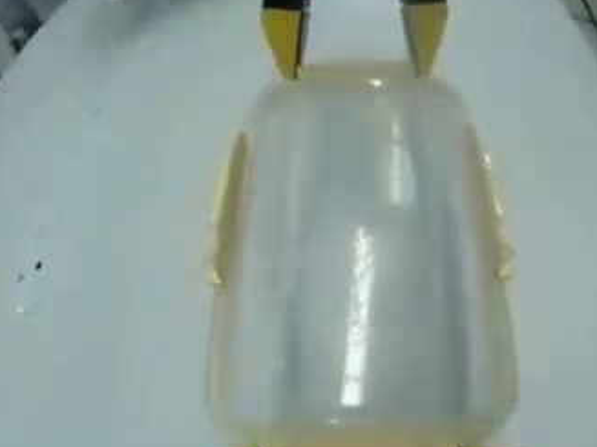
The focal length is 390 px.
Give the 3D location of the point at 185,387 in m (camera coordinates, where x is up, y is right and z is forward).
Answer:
(-0.113, -0.084, 0.250)

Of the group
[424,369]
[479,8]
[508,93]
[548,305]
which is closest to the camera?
[424,369]

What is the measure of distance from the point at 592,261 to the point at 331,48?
32.6 cm

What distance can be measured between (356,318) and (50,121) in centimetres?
55.8

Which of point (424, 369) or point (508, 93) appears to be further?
point (508, 93)

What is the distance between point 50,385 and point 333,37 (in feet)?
1.49

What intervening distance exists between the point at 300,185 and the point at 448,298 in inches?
4.47

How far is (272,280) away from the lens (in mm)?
220

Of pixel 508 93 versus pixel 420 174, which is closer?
pixel 420 174

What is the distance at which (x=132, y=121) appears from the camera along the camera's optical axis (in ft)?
1.36

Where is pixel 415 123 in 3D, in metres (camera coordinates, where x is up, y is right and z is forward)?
(0.071, 0.079, 0.256)

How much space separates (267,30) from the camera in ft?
0.64

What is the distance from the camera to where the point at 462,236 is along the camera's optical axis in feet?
0.70

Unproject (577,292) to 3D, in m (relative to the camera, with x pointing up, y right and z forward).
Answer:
(-0.043, 0.188, 0.210)

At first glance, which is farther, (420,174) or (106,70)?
(106,70)

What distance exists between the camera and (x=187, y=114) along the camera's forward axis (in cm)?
39.1

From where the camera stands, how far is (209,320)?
0.27m

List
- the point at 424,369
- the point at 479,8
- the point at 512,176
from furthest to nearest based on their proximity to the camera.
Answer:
the point at 479,8
the point at 512,176
the point at 424,369

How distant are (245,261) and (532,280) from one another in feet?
0.62

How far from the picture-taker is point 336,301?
0.677ft

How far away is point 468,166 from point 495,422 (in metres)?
0.16

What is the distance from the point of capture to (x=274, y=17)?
0.618ft

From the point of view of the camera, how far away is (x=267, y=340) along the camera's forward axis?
8.11 inches
